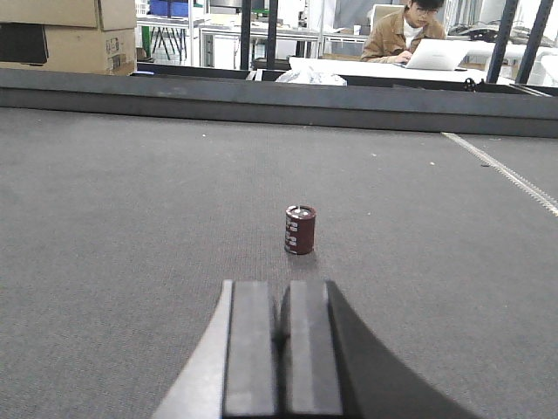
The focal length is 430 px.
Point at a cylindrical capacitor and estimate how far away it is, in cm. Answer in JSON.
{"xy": [301, 216], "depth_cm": 42.1}
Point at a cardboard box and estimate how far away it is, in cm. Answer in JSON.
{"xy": [88, 34], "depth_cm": 86.4}
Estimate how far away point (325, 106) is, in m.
0.88
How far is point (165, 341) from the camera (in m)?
0.32
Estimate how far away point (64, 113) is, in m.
0.86
